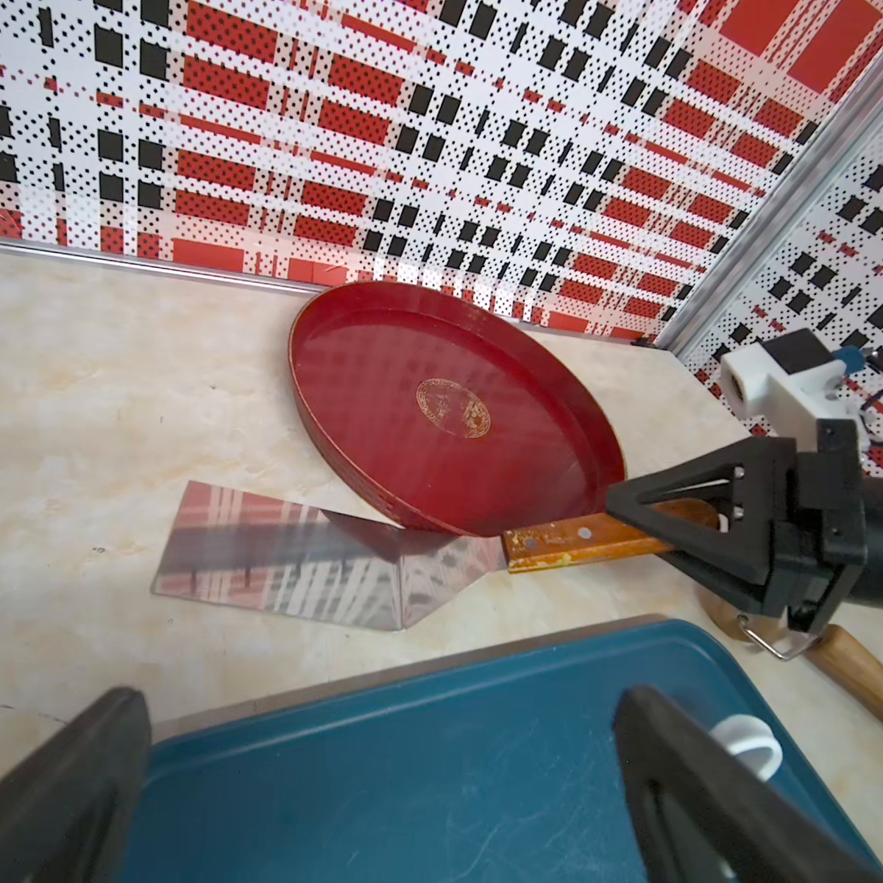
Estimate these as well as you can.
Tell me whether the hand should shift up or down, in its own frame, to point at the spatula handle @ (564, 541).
Down

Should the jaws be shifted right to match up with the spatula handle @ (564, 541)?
Yes

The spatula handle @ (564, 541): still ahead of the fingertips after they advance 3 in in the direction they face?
Yes

